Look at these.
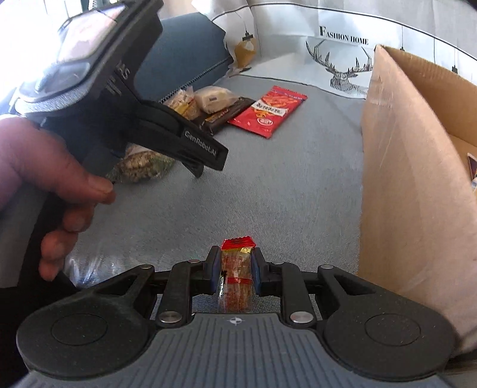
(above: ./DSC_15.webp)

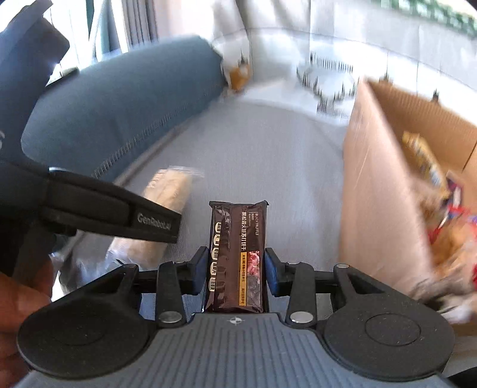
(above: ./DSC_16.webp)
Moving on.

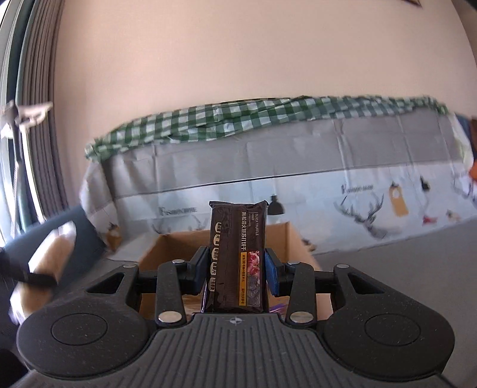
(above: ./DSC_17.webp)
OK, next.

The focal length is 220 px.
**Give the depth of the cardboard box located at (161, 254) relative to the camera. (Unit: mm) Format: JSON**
{"value_mm": 446}

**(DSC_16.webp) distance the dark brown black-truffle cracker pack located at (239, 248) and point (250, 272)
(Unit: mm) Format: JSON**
{"value_mm": 16}

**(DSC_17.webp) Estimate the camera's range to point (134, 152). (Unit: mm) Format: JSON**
{"value_mm": 738}

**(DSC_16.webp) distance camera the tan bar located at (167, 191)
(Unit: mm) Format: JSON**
{"value_mm": 175}

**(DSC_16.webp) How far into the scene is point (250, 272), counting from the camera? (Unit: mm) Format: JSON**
{"value_mm": 113}

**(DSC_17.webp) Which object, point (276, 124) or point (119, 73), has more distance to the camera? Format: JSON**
{"value": "point (119, 73)"}

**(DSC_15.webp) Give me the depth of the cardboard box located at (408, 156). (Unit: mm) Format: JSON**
{"value_mm": 100}

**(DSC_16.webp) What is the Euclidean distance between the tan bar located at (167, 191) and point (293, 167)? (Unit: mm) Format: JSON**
{"value_mm": 195}

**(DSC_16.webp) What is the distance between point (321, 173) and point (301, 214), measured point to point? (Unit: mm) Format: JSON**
{"value_mm": 87}

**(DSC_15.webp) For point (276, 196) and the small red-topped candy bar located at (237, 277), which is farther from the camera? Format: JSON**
{"value": "point (276, 196)"}

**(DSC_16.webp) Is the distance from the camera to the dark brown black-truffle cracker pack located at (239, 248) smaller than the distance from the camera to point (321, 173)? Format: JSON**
{"value": true}

